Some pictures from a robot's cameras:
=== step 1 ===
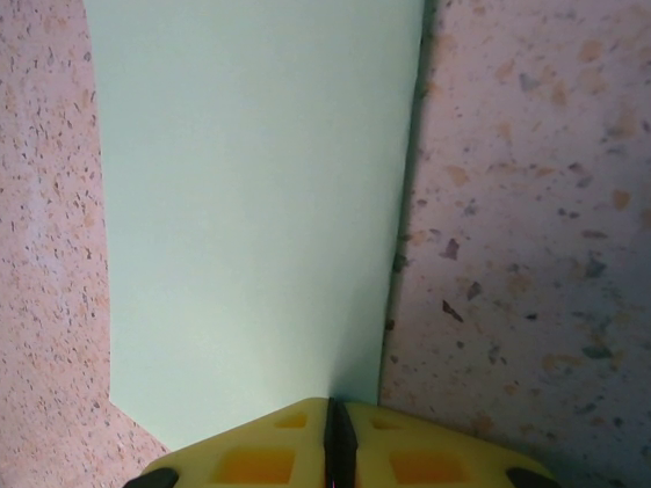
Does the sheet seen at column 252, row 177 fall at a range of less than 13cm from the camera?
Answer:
yes
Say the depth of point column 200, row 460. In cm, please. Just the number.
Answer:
6.5
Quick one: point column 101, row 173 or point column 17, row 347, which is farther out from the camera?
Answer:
point column 17, row 347
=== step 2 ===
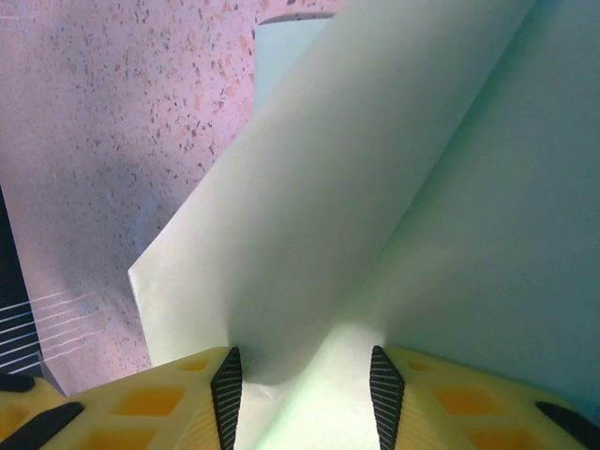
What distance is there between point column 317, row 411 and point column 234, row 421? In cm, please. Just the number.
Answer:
3.8
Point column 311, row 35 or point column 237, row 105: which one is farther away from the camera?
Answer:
point column 237, row 105
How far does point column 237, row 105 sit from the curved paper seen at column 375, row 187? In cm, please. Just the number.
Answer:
5.6
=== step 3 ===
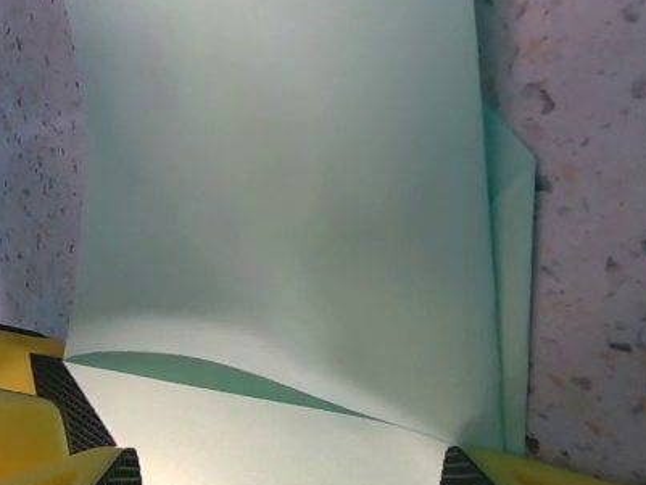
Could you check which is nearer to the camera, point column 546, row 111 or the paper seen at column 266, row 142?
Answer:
point column 546, row 111
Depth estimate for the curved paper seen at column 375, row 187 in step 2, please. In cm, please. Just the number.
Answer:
8.3
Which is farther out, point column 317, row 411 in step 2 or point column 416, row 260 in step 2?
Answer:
point column 317, row 411 in step 2
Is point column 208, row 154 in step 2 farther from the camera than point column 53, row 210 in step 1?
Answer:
no
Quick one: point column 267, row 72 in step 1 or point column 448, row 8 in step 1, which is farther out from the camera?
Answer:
point column 267, row 72 in step 1
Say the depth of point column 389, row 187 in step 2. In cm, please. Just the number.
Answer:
8.2
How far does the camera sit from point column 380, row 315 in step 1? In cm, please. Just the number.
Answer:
8.0
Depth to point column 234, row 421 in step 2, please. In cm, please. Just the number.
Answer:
8.7
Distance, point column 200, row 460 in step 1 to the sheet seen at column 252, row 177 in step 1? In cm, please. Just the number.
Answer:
5.2
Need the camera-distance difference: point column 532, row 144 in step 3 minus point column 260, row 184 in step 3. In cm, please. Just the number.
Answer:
-3.0
